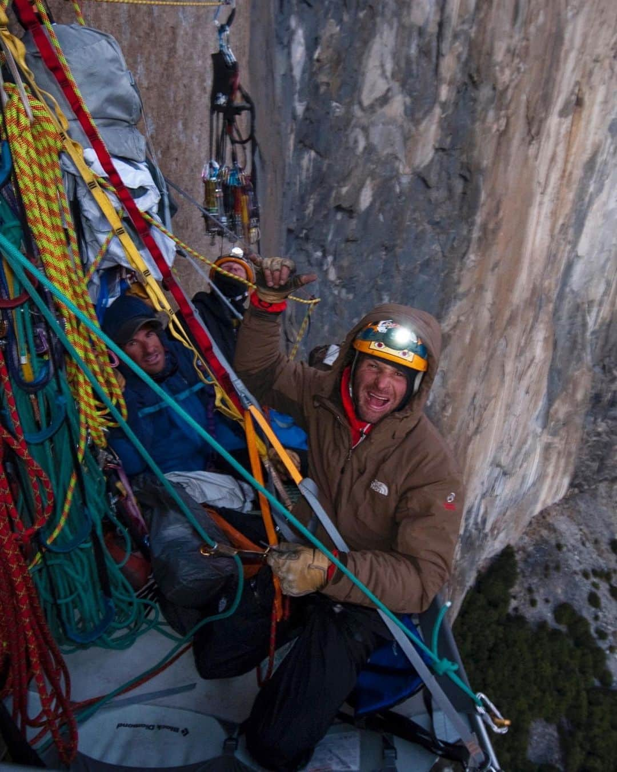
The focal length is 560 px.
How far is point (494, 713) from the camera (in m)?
1.70
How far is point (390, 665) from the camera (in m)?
1.86
